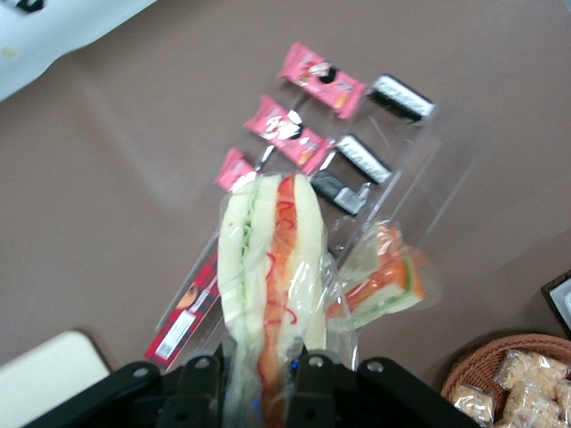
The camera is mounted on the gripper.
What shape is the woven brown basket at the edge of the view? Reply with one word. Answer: Round
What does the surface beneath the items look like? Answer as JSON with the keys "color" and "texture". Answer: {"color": "brownish grey", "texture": "smooth"}
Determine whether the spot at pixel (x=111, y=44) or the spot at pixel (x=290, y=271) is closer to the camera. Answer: spot at pixel (x=290, y=271)
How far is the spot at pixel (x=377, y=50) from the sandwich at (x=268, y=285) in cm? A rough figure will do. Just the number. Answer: 53
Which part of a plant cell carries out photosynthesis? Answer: Photosynthesis takes place in the chloroplasts.
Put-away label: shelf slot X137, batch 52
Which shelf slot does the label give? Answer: The label gives shelf slot X137.
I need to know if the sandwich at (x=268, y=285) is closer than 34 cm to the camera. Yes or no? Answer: Yes
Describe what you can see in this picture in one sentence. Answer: A black gripper is at a wrapped sandwich in front of a clear rack holding another sandwich and pink packets, with a woven basket of wrapped food off to the side.
